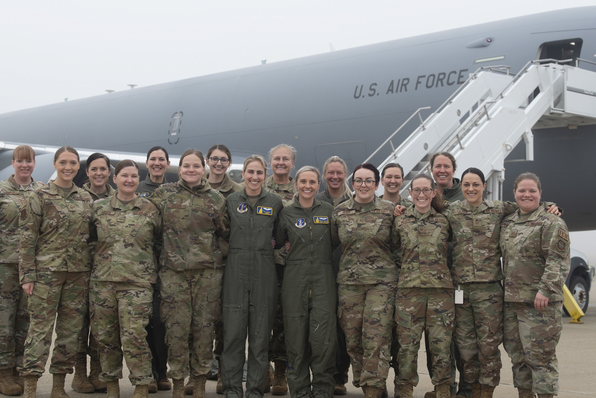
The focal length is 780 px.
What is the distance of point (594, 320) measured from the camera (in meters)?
10.3

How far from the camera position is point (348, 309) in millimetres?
5018

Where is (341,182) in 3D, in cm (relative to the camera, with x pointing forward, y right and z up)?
(550, 31, 12)

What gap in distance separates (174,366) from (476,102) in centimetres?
605

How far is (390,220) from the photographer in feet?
16.5

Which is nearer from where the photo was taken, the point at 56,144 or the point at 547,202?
the point at 547,202

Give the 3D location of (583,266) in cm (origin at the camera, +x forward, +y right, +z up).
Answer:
(1081, 397, -94)

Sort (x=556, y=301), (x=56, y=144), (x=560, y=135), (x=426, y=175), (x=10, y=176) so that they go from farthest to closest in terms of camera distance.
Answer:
1. (x=56, y=144)
2. (x=560, y=135)
3. (x=426, y=175)
4. (x=10, y=176)
5. (x=556, y=301)

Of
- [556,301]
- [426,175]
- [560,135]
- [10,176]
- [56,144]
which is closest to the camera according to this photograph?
[556,301]

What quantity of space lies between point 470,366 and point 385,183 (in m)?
1.36

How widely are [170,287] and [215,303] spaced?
0.99 ft

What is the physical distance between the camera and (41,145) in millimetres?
18544

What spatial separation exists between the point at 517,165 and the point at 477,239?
625 cm

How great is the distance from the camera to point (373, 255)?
16.4ft

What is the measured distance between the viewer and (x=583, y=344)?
7786mm

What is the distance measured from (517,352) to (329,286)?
1223 mm

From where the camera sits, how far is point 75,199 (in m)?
5.17

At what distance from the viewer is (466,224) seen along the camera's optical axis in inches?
195

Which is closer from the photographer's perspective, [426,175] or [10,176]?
[10,176]

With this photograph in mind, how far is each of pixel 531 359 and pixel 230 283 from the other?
6.25ft

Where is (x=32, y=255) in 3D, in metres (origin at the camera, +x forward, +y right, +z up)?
(4.97, -1.68, -0.36)

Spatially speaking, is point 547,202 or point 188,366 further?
point 547,202

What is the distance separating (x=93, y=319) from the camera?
5.04 meters
